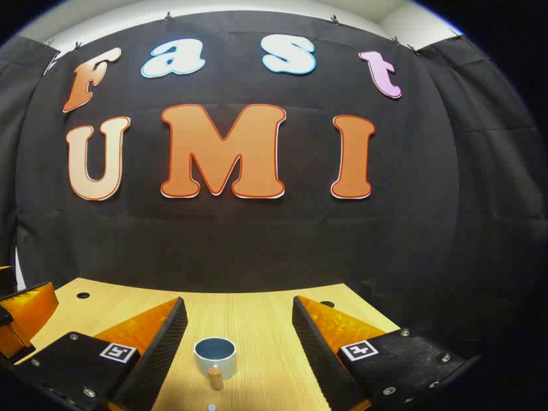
Camera distance of point (160,274), in centimeters? Round it. Around 60 cm.
Camera distance of point (217,163), in centimeters? Round it. Around 60 cm.
Camera distance of point (296,267), in centimeters? Round it. Around 68 cm.
Camera distance of the worktop at (268,322), in centimeters? Round it. Around 49 cm.
Camera distance of point (201,267), in centimeters? Round it. Around 62 cm.
